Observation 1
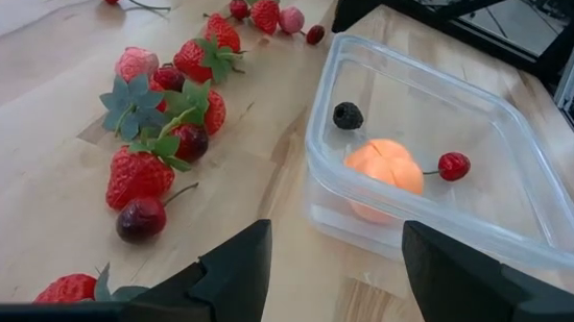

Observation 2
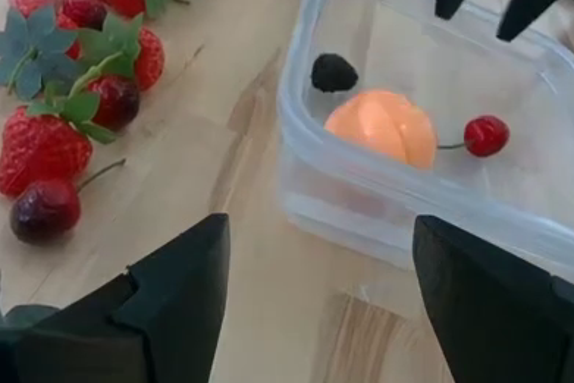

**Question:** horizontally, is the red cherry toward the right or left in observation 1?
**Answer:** Right

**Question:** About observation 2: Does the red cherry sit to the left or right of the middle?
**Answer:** Right

